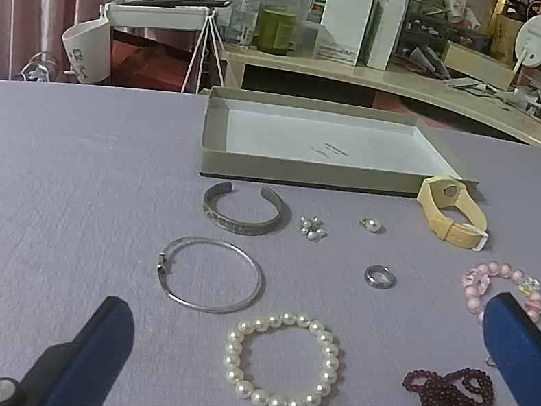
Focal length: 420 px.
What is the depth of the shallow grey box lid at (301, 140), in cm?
51.1
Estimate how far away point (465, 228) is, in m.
0.363
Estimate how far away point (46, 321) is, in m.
0.203
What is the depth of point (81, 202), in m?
0.307
